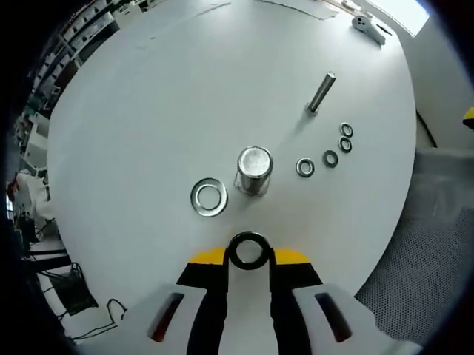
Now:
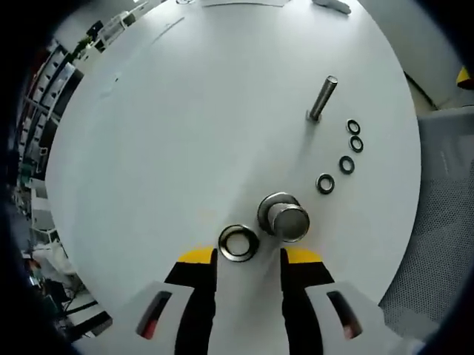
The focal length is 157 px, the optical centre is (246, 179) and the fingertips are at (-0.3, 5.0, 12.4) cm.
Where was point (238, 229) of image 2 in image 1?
[213, 183]
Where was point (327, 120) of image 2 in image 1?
[323, 117]
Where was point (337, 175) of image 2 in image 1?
[319, 164]
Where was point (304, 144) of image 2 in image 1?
[296, 129]
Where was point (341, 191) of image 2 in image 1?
[319, 179]
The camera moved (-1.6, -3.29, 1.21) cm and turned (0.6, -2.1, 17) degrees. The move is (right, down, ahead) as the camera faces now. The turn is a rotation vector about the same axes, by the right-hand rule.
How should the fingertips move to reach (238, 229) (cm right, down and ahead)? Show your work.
In image 1: (213, 183)
Lens distortion: small
Corrected for the turn = (213, 183) rotated by (-0.6, 2.1, -17) degrees = (222, 193)
Shift in y = 193 - 229 = -36 px
Pixels from centre = 193 - 179 = 14 px
Depth = (focal length * move down - pixels from centre * move ahead) / shift = (157 * (-3.29) - 14 * 1.21) / (-36) = (-516.53 - 16.94) / (-36) = -533.47 / (-36) = 14.8 cm
Right of the camera ≈ -0.7 cm
Down from the camera ≈ 4.9 cm
Offset = (right, down, depth) - fingertips = (-0.7, 4.9, 14.8) - (-0.3, 5.0, 12.4) = (-0.4, -0.1, 2.4) cm
Would closing now pinch that exact spot? no
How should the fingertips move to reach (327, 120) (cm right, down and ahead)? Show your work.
In image 1: (323, 117)
Lens distortion: too large to triangulate
Estimated depth ≈ 14.6 cm
Right of the camera ≈ 8.9 cm
Down from the camera ≈ -6.4 cm
Offset = (right, down, depth) - fingertips = (8.9, -6.4, 14.6) - (-0.3, 5.0, 12.4) = (9.2, -11.4, 2.2) cm
Would closing now pinch that exact spot? no
